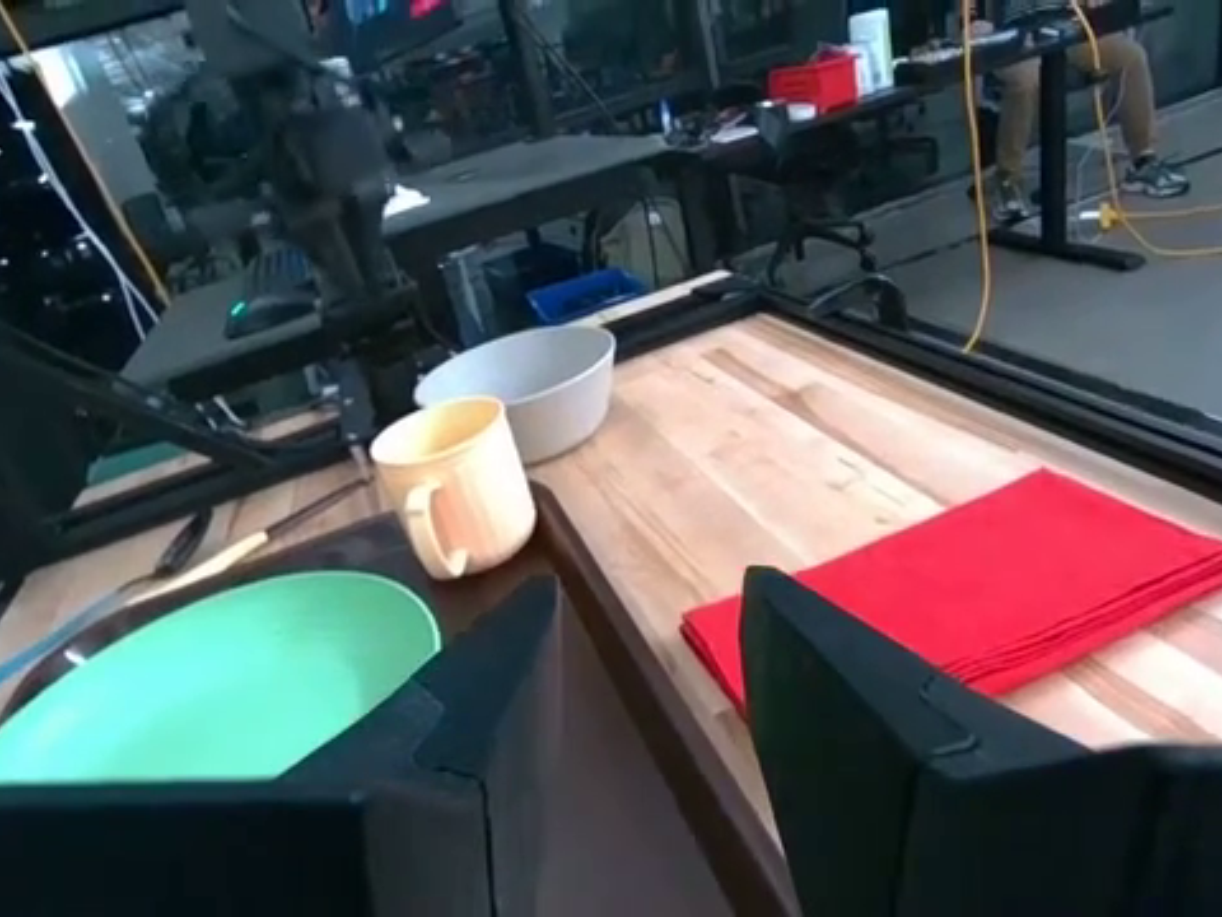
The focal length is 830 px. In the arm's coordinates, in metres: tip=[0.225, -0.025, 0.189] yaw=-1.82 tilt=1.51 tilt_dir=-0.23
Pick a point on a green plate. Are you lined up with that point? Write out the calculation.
Green plate: at (227, 689)
Going straight down, the gripper lands: below the picture
Error right in the picture ≈ -0.271 m
Error up in the picture ≈ 0.284 m
Picture right, in the arm's axes = (cos(yaw), sin(yaw)) = (cos(-1.82), sin(-1.82)) = (-0.247, -0.969)
Picture up, in the arm's axes = (-sin(yaw), cos(yaw)) = (0.969, -0.247)
Move = error right * picture right + error up * picture up = -0.271 * (-0.247, -0.969) + 0.284 * (0.969, -0.247) = (0.342, 0.192) m
Target = tip + move = (0.225, -0.025) + (0.342, 0.192) = (0.567, 0.167) m
Distance to move = sqrt(0.342^2 + 0.192^2) = 0.392 m
Lined up (within 0.02 m)? 0.392 >= 0.02, so no
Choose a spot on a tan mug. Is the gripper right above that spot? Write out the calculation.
Tan mug: at (446, 462)
Going straight down, the gripper lands: below the picture
Error right in the picture ≈ -0.118 m
Error up in the picture ≈ 0.341 m
Picture right, in the arm's axes = (cos(yaw), sin(yaw)) = (cos(-1.82), sin(-1.82)) = (-0.247, -0.969)
Picture up, in the arm's axes = (-sin(yaw), cos(yaw)) = (0.969, -0.247)
Move = error right * picture right + error up * picture up = -0.118 * (-0.247, -0.969) + 0.341 * (0.969, -0.247) = (0.360, 0.030) m
Target = tip + move = (0.225, -0.025) + (0.360, 0.030) = (0.585, 0.005) m
Distance to move = sqrt(0.360^2 + 0.030^2) = 0.361 m
Lined up (within 0.02 m)? 0.361 >= 0.02, so no
